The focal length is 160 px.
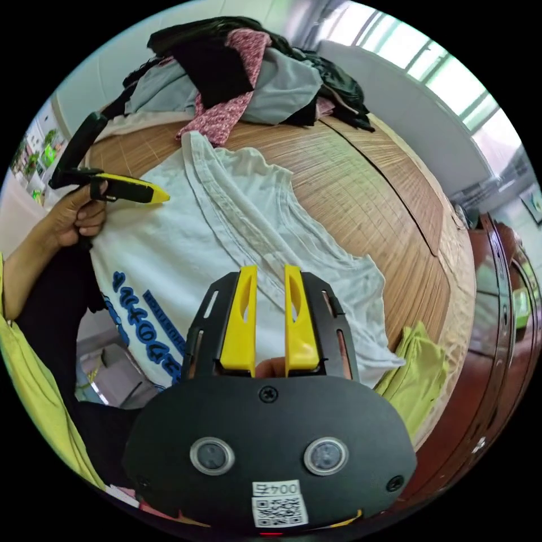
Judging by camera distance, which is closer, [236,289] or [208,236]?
[236,289]

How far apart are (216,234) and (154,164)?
256 millimetres

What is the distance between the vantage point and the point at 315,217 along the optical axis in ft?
0.974

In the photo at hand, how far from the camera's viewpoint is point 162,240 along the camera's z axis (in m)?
0.214

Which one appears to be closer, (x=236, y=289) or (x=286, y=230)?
(x=236, y=289)

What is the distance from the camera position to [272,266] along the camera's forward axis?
24.4cm

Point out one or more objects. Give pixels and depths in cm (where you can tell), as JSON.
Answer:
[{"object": "yellow-green garment", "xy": [418, 367]}, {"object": "bamboo mat", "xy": [367, 186], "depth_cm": 36.3}, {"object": "white t-shirt", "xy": [197, 237], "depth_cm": 23.0}]

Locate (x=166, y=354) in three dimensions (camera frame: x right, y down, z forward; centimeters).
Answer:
(-14.8, 11.6, 18.1)

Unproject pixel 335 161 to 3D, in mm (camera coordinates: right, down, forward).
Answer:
(188, -321, 359)

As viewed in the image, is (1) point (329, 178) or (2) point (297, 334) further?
(1) point (329, 178)

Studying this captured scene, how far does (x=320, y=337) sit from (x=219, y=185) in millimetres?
293

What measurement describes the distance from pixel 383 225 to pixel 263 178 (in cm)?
32.4

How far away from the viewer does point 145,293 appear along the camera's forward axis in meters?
0.192

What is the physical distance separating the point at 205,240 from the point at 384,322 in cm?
37.6

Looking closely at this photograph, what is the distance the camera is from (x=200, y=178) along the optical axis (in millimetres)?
249

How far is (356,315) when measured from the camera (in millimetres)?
255

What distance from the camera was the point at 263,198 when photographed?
0.889 ft

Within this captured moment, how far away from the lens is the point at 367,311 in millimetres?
261
